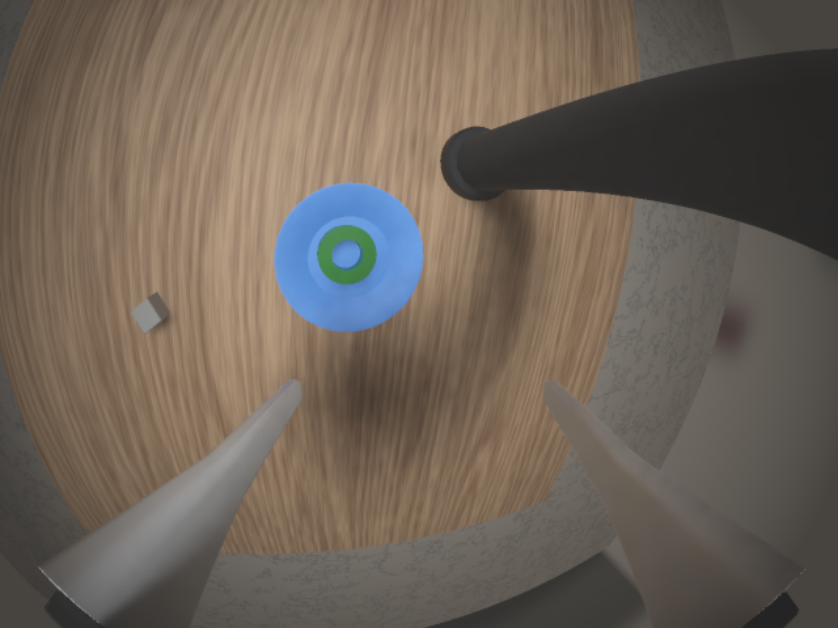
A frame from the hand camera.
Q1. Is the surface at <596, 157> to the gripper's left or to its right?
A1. right

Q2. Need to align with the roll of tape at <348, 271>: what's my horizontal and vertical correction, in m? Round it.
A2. left: 0.08 / up: 0.02

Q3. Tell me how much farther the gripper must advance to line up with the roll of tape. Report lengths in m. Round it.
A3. 0.22

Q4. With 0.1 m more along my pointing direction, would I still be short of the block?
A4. Yes

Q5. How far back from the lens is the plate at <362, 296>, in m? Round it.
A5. 0.36

